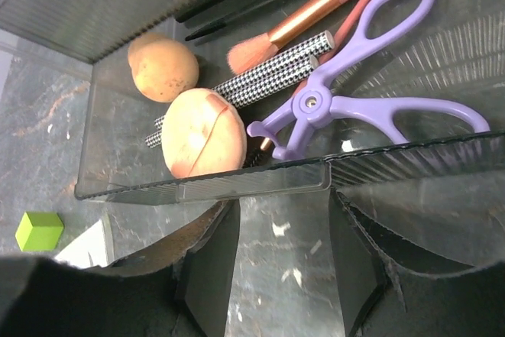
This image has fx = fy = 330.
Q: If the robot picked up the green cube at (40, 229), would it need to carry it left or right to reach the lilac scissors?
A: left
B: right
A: B
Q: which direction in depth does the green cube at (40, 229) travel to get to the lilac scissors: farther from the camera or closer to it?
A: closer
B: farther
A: A
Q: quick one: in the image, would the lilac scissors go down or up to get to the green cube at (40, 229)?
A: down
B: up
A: A
